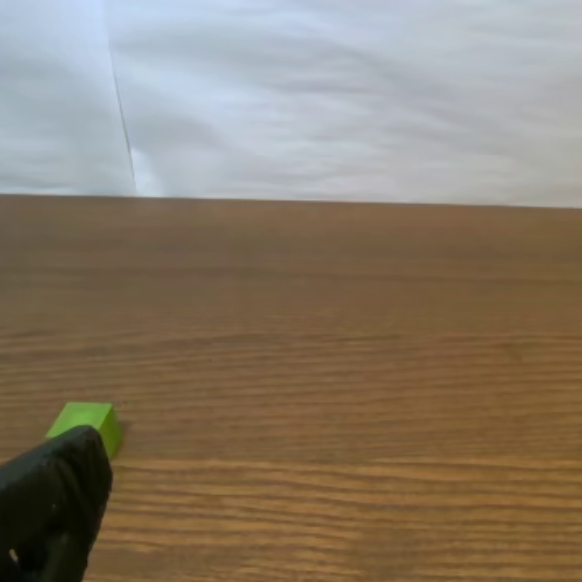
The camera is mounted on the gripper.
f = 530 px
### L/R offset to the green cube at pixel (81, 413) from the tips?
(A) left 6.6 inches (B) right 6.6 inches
A

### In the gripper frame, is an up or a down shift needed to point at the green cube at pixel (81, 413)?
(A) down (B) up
A

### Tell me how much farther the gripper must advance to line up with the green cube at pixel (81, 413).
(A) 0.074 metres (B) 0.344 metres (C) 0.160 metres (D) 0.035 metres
C

